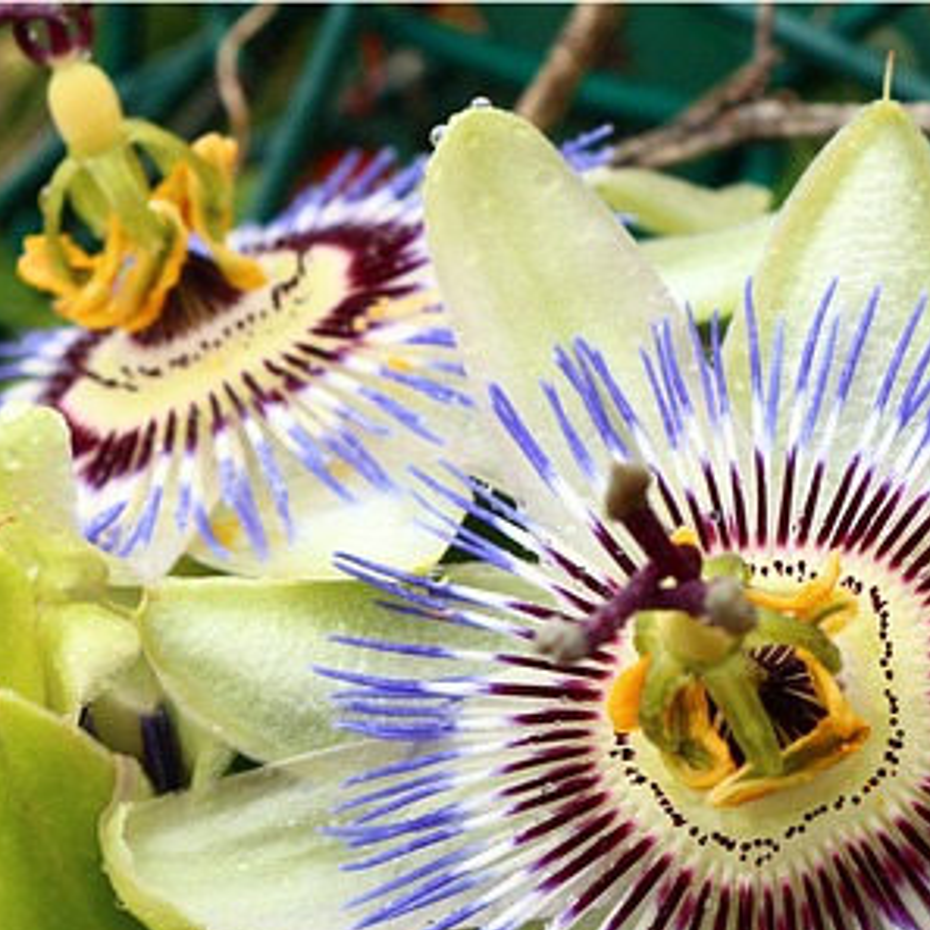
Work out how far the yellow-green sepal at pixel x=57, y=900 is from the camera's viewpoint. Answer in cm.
I'd estimate 26.1 centimeters.
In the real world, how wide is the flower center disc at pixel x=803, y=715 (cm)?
Best guess: 2.1 centimeters.
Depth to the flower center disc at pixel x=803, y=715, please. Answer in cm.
The flower center disc at pixel x=803, y=715 sits about 25.2 centimeters away.
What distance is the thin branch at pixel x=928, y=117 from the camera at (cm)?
Its depth is about 31.0 centimeters.
